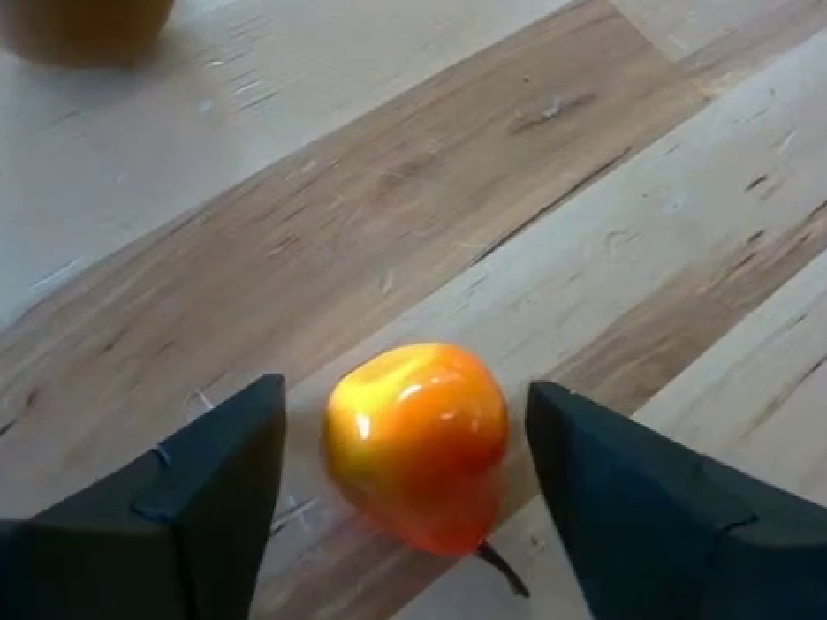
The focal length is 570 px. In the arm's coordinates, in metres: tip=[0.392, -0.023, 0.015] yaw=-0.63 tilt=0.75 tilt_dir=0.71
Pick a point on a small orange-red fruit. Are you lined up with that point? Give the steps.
Small orange-red fruit: at (419, 440)
Going straight down, the gripper lands at: (402, 408)
Gap right in the picture ≈ -0.004 m
Gap up in the picture ≈ -0.009 m
Picture right, in the arm's axes = (cos(yaw), sin(yaw)) = (cos(-0.63), sin(-0.63)) = (0.808, -0.589)
Picture up, in the arm's axes = (-sin(yaw), cos(yaw)) = (0.589, 0.808)
Move = gap right × picture right + gap up × picture up = -0.004 × (0.808, -0.589) + (-0.009) × (0.589, 0.808) = (-0.009, -0.005) m
New position = tip + move = (0.392, -0.023) + (-0.009, -0.005) = (0.383, -0.028) m
Distance to move = √((-0.009)² + (-0.005)²) = 0.010 m
Lined up (within 0.02 m)? 0.010 < 0.02, so yes
